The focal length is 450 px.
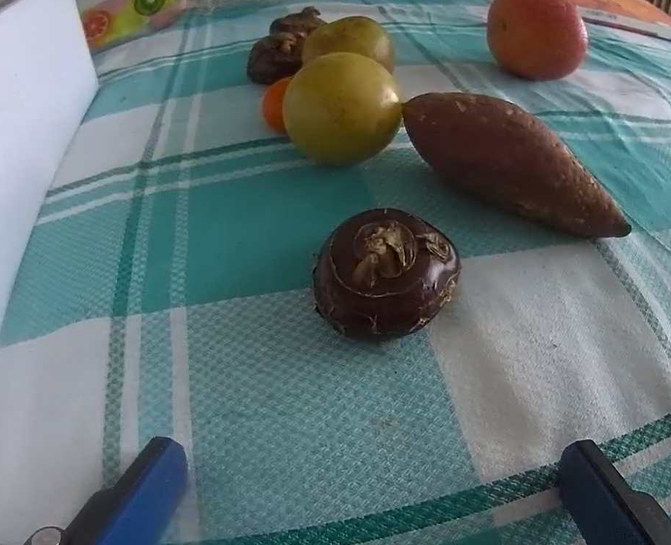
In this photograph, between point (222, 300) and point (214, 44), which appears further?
point (214, 44)

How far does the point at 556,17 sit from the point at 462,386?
0.237 metres

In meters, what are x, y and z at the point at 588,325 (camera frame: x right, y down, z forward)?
(0.083, 0.016, 0.132)

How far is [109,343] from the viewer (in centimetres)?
13.7

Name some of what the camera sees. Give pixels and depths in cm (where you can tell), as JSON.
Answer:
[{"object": "sweet potato", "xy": [510, 162], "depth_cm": 15.0}, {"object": "large red-orange fruit", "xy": [537, 30], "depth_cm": 22.7}, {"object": "dark brown water chestnut", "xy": [386, 273]}, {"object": "fruit-print pouch", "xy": [131, 7], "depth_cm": 36.4}, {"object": "small orange fruit", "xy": [274, 103]}]

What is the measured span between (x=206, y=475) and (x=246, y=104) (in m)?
0.204

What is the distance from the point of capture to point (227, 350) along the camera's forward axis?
134mm

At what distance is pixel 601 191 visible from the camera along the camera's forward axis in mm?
148

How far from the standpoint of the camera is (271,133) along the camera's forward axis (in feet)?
0.721

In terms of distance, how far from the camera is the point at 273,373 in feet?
0.420

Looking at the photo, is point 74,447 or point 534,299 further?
point 534,299

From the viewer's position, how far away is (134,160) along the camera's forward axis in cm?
21.4

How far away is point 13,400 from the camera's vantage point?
123 millimetres

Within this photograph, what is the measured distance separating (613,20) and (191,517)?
1.923 feet

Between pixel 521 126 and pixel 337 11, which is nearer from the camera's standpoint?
pixel 521 126

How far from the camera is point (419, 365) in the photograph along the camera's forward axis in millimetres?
127

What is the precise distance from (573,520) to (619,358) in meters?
0.057

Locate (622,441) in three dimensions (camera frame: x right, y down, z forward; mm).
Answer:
(82, 47, 103)
